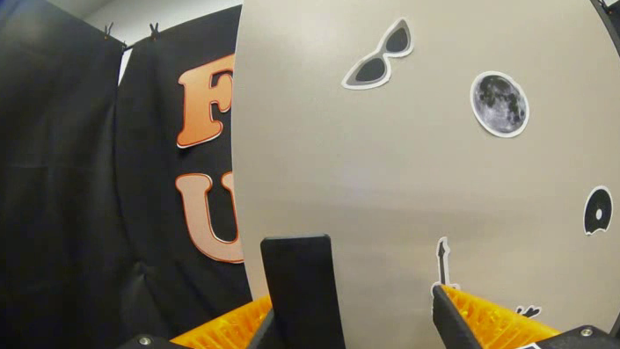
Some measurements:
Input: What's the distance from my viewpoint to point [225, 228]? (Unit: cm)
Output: 79.4 cm
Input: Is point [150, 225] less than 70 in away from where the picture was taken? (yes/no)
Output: yes
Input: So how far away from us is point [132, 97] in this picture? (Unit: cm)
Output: 90.0 cm
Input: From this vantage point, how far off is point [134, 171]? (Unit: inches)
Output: 34.2 in
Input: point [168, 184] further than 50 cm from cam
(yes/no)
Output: yes
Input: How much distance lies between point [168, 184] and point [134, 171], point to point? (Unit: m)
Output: 0.157 m
